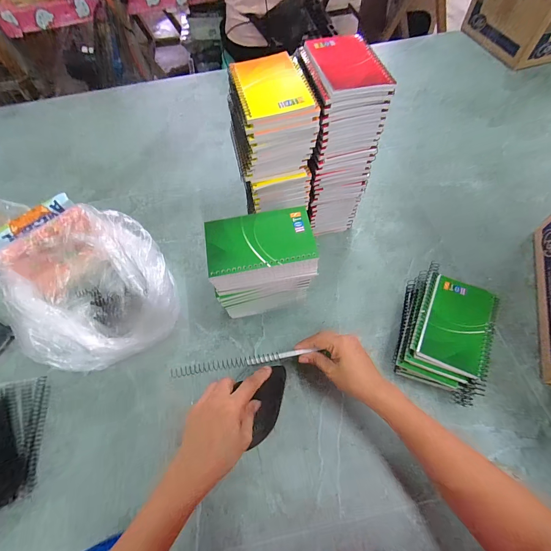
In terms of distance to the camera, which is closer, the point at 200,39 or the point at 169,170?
the point at 169,170

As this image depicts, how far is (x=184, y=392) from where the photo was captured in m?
0.464

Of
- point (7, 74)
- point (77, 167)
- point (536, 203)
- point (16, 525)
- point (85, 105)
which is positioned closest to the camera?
point (16, 525)

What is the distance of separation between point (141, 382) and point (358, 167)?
48.8 cm

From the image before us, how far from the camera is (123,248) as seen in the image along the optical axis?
53.4cm

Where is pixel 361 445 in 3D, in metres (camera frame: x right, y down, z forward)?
(0.121, 0.241, 0.418)

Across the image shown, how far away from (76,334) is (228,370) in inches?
8.99

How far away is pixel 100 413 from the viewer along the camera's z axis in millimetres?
461

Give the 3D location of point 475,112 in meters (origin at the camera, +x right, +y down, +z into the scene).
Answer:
(0.528, -0.430, 0.775)

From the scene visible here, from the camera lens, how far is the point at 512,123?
2.411 ft

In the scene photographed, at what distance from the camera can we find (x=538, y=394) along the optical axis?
43.1cm

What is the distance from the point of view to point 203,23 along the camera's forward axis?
5.998 ft

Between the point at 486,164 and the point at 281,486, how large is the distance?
2.523 feet

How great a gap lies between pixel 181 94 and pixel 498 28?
0.969 meters

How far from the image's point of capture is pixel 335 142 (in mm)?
412

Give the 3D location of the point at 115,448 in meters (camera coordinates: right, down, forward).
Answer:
(-0.236, 0.254, 0.433)

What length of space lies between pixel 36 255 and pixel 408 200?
72.1 centimetres

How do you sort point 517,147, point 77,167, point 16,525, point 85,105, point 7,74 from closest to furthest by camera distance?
point 16,525 < point 517,147 < point 77,167 < point 85,105 < point 7,74

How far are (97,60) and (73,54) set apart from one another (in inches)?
3.60

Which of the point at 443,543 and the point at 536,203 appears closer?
the point at 443,543

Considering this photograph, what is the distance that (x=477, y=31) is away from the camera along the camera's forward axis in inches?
37.67

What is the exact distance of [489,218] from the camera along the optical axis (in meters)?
0.587
